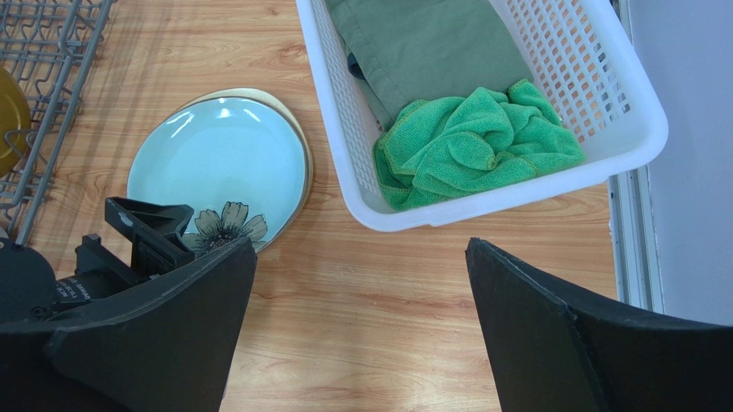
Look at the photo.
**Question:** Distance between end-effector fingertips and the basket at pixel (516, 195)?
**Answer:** 18.3 centimeters

